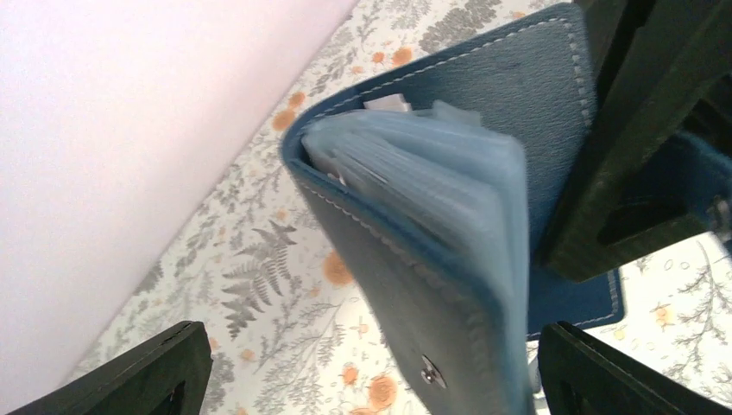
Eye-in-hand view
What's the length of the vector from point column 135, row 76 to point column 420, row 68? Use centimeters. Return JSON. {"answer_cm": 45.2}
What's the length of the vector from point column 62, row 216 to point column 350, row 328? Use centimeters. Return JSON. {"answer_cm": 36.3}
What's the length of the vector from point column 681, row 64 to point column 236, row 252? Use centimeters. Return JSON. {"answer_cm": 50.0}
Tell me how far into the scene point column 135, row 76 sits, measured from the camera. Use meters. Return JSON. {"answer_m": 0.431}
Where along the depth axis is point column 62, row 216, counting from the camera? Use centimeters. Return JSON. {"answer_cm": 43.5}
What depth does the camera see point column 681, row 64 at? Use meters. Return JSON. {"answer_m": 0.079}
